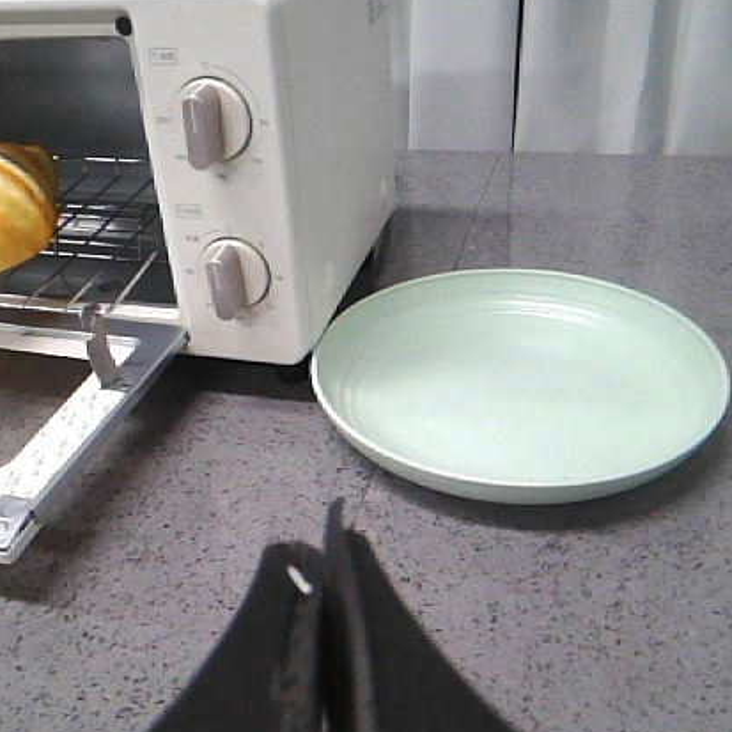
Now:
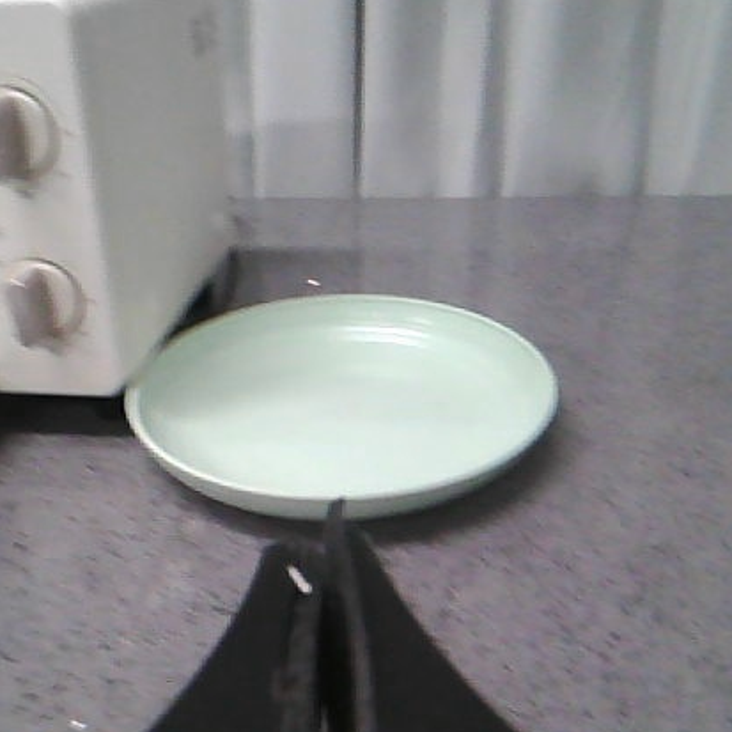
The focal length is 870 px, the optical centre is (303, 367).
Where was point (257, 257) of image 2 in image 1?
[413, 216]
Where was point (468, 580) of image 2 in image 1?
[641, 571]
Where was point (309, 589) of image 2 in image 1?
on the gripper
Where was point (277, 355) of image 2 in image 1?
[444, 327]
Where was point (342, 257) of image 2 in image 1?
[501, 219]
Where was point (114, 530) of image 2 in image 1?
[304, 495]
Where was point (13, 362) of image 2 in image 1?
[207, 328]
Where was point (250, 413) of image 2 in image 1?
[421, 386]
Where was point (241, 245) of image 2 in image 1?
[398, 203]
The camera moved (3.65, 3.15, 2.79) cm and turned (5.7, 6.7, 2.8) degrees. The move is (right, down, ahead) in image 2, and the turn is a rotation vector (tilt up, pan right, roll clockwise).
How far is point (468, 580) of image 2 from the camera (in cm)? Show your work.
In image 1: (641, 571)
Lens distortion: small
Corrected for the turn = (641, 571) rotated by (-5.7, -6.7, -2.8) degrees = (547, 641)
Parallax in x = 547 - 468 = 79 px
Pixels from centre = 547 - 303 = 244 px
Depth = (focal length * move right - pixels from centre * move ahead) / parallax = (870 * 3.65 - 244 * 2.79) / 79 = (3175.5 - 680.76) / 79 = 2494.74 / 79 = 31.6 cm
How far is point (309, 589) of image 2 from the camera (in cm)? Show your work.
In image 1: it moves with the camera, so can't triangulate
Depth ~ 9.7 cm
